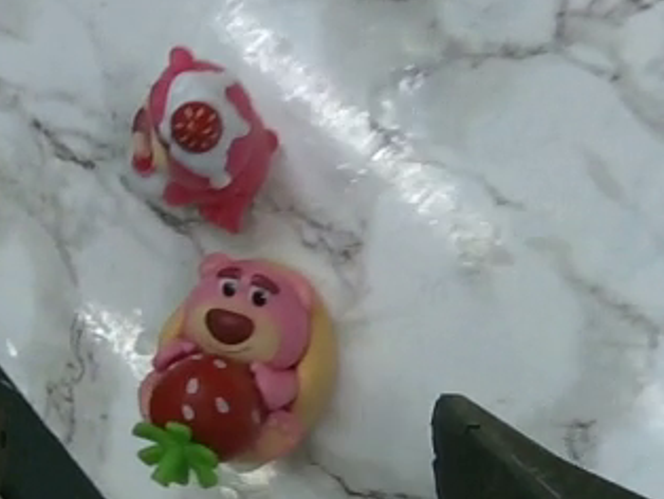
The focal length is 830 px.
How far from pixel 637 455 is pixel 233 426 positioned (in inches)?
4.61

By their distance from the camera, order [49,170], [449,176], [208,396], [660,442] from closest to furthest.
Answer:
[208,396], [660,442], [449,176], [49,170]

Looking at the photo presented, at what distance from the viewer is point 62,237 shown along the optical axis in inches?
11.06

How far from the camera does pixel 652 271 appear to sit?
250 millimetres

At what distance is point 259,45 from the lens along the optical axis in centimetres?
28.1

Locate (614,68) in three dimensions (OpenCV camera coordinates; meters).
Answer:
(0.084, -0.054, 0.262)

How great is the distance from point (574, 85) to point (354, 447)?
0.422 ft

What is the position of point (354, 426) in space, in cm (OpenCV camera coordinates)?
(0.7, 5.5, 25.5)

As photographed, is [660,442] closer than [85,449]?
Yes

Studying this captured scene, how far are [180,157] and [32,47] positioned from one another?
0.113 metres

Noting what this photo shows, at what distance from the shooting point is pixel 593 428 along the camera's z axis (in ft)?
0.803

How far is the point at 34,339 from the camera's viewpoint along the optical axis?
10.88 inches

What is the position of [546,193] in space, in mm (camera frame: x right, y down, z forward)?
(64, -16, 259)

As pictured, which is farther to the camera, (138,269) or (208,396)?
(138,269)

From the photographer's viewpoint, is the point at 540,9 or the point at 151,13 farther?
the point at 151,13

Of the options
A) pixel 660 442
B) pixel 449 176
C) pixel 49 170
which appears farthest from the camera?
pixel 49 170

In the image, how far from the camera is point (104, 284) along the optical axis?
276 millimetres

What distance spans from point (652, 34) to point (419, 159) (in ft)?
0.253

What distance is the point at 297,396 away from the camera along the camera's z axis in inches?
9.29

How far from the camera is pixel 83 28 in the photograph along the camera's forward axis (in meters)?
0.293

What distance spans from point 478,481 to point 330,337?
13.5 cm

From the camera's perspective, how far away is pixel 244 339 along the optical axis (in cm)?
22.6

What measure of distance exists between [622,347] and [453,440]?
13.3 cm
